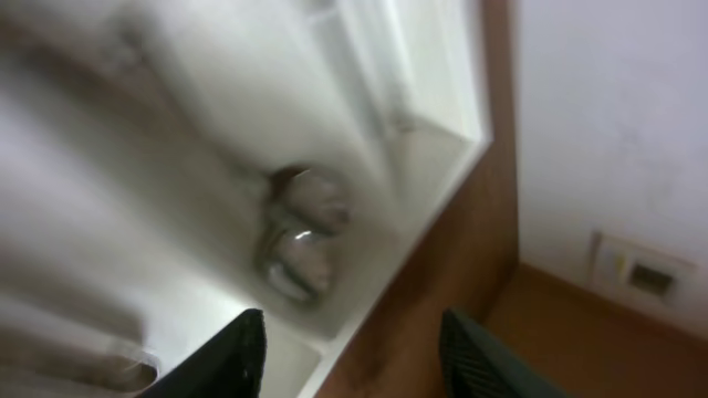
**Question:** closest to cam between the spot at (113, 343) and the spot at (51, 175)?
**Answer:** The spot at (51, 175).

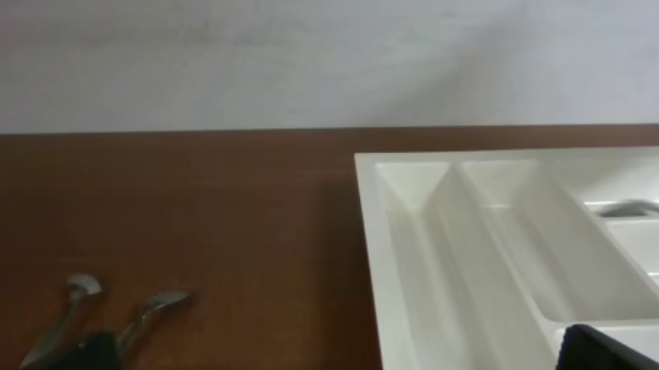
**Question:** closest to cam between the spot at (280, 356) and the spot at (652, 150)?
**Answer:** The spot at (280, 356).

